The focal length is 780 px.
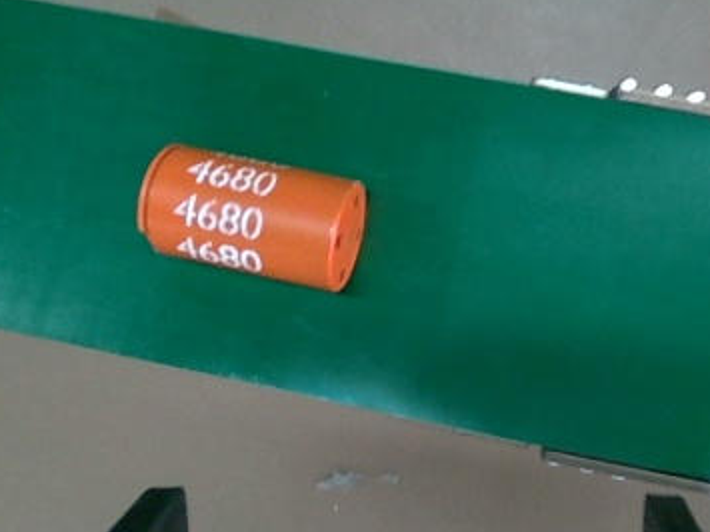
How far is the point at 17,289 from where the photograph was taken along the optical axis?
373 millimetres

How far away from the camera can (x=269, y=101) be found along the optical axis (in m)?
0.334

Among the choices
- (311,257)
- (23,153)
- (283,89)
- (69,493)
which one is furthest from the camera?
(69,493)

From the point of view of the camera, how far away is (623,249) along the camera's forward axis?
1.011ft

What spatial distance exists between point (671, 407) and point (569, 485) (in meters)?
0.102

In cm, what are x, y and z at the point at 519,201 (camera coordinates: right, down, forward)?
(6.8, -2.7, 31.5)

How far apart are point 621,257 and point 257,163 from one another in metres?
0.155

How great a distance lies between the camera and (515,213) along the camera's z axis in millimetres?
316

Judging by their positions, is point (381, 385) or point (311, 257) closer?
point (311, 257)

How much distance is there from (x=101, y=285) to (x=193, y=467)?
13.3 cm

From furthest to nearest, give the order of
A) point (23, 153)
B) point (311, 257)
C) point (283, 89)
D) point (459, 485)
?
point (459, 485)
point (23, 153)
point (283, 89)
point (311, 257)

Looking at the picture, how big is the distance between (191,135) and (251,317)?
0.083 meters

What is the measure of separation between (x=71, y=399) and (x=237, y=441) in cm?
9.7

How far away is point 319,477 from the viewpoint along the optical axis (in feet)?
1.408

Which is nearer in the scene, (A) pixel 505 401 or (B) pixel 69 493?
(A) pixel 505 401

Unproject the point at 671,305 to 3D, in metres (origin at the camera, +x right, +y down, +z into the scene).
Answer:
(0.131, 0.017, 0.307)

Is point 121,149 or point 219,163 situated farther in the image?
point 121,149

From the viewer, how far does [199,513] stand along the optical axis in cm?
44.9

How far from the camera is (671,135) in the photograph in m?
0.297

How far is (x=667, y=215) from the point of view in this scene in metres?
0.302

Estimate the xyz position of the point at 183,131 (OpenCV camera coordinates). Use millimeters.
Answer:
(-73, -58, 345)

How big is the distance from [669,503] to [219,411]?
332mm

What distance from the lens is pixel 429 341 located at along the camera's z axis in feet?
1.087
